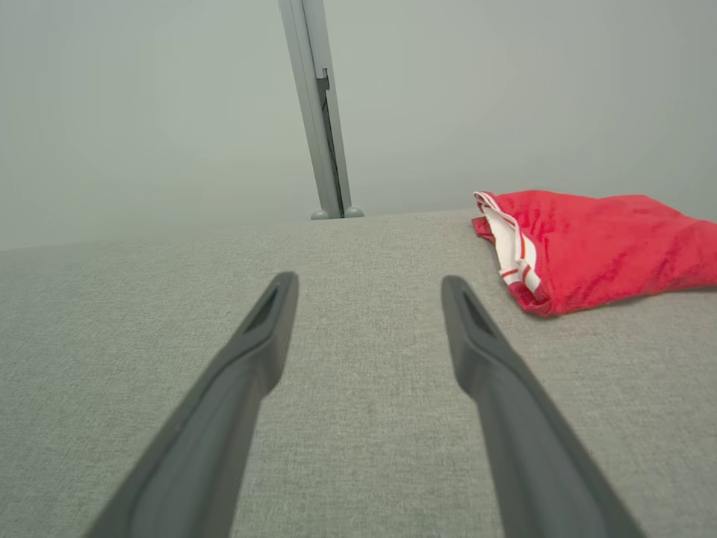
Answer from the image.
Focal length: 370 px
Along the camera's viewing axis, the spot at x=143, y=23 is 585 mm out.
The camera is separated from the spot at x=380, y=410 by 216 mm.
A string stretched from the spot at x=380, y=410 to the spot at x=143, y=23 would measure 706 mm.
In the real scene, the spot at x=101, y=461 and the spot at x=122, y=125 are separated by 674 mm, point to point.
